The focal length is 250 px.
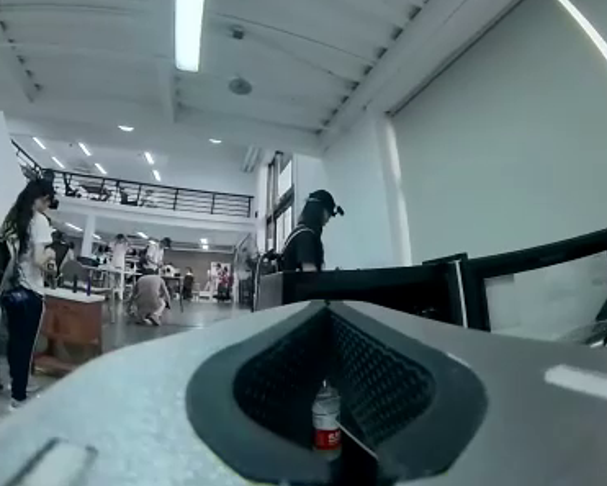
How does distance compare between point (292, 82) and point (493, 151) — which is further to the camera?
point (292, 82)

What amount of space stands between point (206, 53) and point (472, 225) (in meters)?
2.541

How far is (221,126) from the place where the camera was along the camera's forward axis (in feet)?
8.573

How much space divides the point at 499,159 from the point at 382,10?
1.413m

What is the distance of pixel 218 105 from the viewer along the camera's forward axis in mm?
2437

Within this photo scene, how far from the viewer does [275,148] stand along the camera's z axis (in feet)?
9.391

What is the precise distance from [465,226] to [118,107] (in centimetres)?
362.1

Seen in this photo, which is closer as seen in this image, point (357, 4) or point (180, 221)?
point (357, 4)

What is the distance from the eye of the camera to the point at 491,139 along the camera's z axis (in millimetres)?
1231

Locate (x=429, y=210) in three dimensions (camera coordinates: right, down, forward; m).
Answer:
(0.975, -0.224, 1.767)

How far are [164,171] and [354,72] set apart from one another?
3.461 metres

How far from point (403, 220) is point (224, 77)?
7.074ft

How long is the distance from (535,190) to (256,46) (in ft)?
7.571

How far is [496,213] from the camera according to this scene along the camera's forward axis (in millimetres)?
1267

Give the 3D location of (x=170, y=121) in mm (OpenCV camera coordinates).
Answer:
(-1544, -1305, 2408)

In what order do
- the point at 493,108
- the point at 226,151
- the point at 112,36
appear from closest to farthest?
the point at 493,108 < the point at 112,36 < the point at 226,151

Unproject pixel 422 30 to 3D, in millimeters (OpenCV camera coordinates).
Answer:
(891, -1537, 1263)

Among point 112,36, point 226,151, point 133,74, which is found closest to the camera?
point 112,36

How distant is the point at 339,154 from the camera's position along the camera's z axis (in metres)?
2.700

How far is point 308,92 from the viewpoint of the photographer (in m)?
2.250

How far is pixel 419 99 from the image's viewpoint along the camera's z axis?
1760 millimetres

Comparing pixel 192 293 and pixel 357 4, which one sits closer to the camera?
pixel 357 4

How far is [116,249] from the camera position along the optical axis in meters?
3.683
